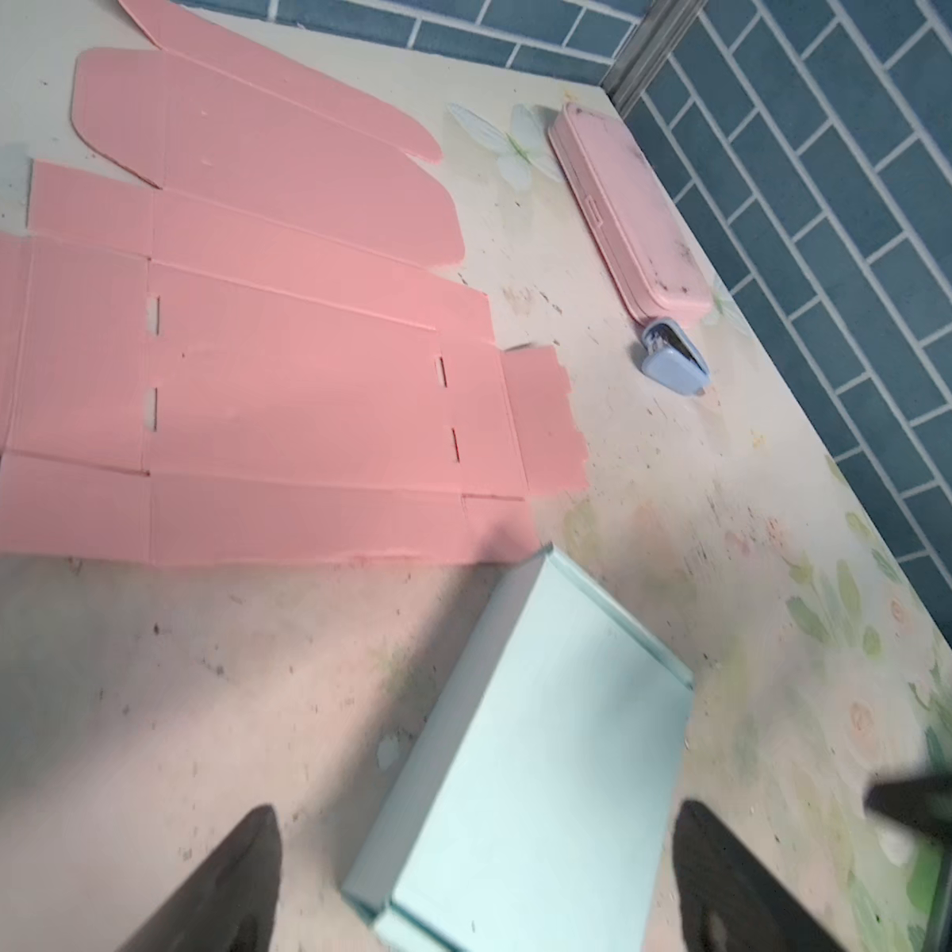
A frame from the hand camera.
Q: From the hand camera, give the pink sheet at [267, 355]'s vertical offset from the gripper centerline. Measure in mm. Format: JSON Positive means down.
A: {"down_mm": -38}
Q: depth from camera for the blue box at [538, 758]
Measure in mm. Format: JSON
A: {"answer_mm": 211}
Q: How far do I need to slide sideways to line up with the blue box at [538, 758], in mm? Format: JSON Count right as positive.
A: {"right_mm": 28}
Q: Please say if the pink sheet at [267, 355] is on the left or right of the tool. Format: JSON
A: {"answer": "left"}
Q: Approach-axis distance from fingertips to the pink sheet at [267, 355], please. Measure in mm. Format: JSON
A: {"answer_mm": 207}
